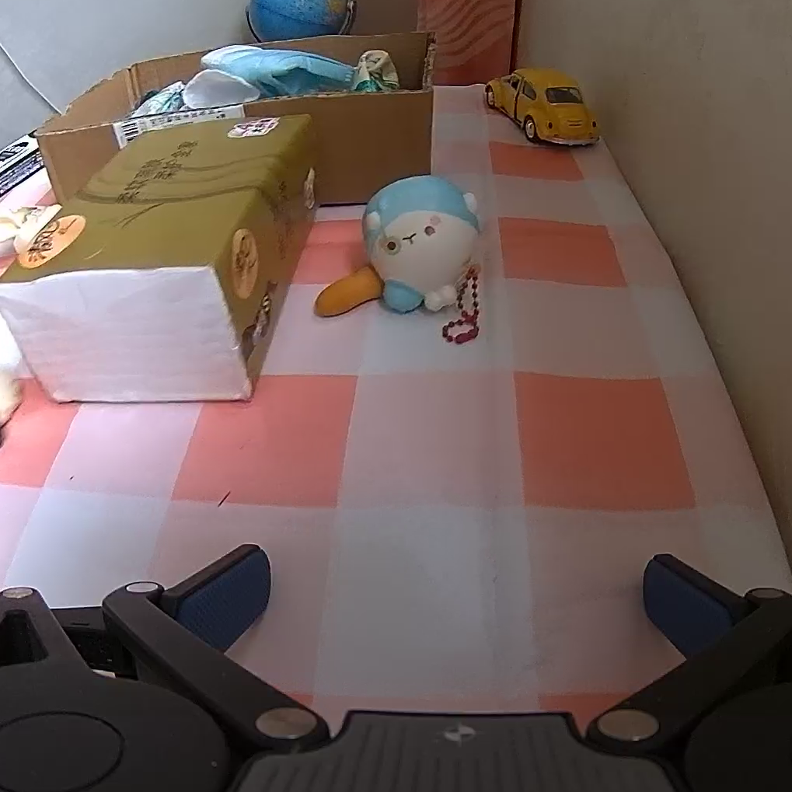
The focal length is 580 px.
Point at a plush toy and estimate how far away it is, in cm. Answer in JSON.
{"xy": [420, 227], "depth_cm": 20.4}
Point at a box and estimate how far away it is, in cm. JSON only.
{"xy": [152, 287], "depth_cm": 15.4}
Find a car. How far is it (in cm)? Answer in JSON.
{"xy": [541, 101], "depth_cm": 34.2}
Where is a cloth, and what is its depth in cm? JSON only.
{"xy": [459, 514], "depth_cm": 16.6}
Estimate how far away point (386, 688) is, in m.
0.131
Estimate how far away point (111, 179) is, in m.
0.192
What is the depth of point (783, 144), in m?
0.165
